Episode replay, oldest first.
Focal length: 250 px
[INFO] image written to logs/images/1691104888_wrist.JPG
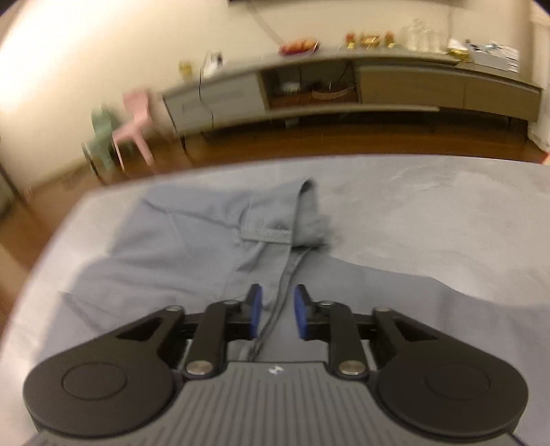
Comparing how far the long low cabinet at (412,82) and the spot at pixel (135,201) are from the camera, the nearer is the spot at pixel (135,201).
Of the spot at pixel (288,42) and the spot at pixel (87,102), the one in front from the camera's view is the spot at pixel (288,42).
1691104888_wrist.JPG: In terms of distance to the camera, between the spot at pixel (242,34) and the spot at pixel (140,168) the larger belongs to the spot at pixel (140,168).
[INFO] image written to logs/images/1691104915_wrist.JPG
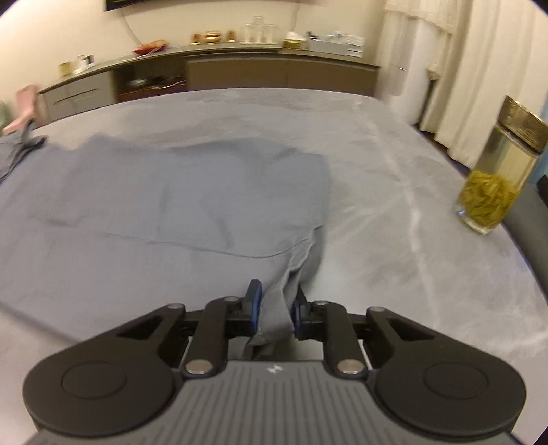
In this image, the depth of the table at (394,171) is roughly 276 mm.
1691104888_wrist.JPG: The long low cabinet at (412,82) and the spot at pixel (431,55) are 221 mm apart.
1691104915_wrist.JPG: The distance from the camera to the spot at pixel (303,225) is 180 mm.
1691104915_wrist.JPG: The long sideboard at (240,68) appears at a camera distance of 1261 mm.
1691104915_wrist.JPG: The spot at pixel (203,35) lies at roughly 1341 mm from the camera.
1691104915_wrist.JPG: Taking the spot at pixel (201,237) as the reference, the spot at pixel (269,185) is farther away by 38 mm.
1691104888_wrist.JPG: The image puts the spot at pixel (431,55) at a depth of 913 mm.
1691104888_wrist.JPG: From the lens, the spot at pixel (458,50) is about 921 mm away.
